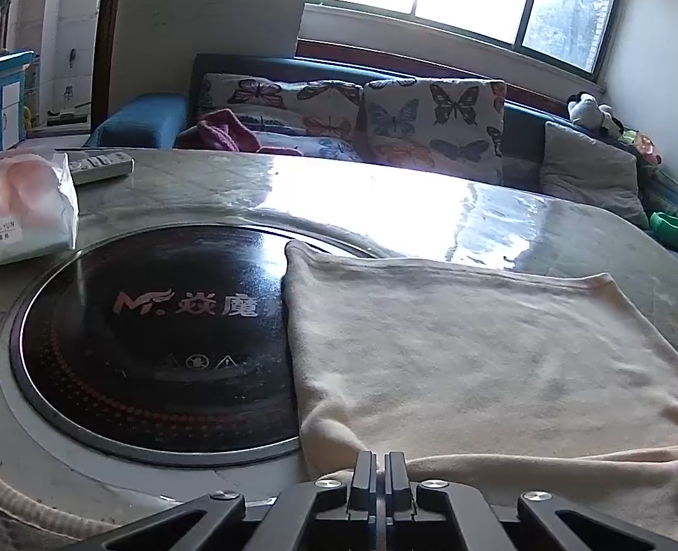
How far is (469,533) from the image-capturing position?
0.082 m

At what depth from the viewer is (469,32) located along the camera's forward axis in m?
2.530

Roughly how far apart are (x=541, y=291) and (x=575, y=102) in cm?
231.6

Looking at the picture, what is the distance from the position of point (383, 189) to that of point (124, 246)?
290 millimetres

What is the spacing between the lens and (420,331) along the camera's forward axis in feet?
0.884

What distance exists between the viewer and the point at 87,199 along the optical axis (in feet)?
1.260

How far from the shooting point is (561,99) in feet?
8.736

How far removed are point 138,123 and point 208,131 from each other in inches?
11.02

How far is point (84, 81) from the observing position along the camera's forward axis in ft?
11.083

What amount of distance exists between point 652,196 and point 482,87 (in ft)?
3.743

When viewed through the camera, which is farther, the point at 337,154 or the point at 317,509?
the point at 337,154

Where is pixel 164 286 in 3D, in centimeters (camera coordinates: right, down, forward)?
(-11.0, 0.4, 28.4)

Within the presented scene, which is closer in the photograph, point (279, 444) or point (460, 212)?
point (279, 444)

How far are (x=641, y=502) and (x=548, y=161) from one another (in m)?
2.140

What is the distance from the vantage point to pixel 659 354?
0.293 m

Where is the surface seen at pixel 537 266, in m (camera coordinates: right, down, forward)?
(0.182, -0.012, 0.411)

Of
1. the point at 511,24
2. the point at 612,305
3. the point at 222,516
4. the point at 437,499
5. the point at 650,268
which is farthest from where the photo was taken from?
the point at 511,24

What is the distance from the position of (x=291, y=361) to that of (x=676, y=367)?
0.908 ft

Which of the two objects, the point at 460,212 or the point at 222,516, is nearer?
the point at 222,516

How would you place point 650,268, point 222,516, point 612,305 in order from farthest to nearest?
point 650,268 → point 612,305 → point 222,516

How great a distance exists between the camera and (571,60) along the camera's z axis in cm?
267.7

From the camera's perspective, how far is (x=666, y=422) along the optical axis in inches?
8.84

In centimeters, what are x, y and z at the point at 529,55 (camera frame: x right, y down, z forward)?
(116.7, -145.6, 262.7)
